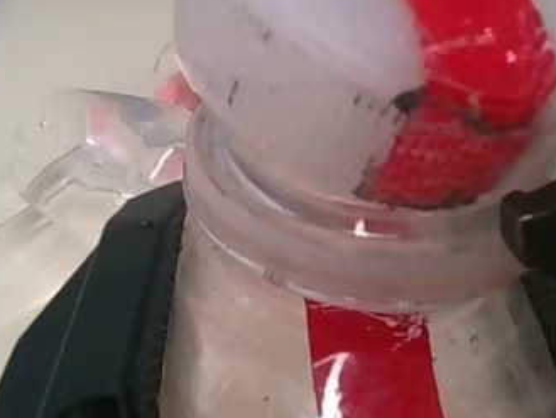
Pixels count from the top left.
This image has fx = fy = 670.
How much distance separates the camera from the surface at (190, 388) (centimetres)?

It's 6.6 cm away.

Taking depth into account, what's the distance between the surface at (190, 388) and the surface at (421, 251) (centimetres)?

Straight line: 2.6 cm.

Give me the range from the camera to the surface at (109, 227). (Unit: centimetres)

I'd estimate 7.6 cm.

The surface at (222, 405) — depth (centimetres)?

Close to 6.5 cm.

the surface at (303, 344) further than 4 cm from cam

Yes.

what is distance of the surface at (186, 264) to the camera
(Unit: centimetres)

I'd estimate 7.2 cm.

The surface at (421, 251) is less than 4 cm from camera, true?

No.

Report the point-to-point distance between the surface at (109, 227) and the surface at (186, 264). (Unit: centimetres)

approx 1.1 cm

